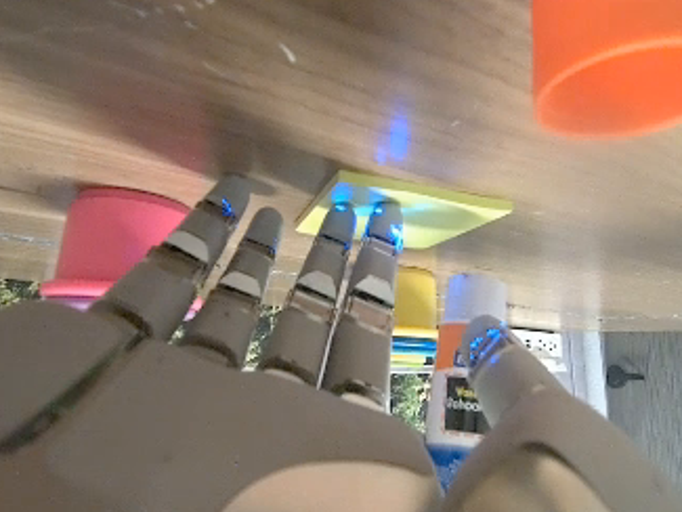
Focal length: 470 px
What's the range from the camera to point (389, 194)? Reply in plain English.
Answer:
I'd estimate 0.176 m.
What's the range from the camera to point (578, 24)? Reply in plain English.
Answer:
I'd estimate 0.066 m.
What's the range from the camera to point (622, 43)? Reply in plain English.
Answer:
I'd estimate 0.061 m.
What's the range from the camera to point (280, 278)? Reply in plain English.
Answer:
I'd estimate 0.416 m.
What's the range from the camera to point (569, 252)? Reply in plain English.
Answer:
I'd estimate 0.272 m.
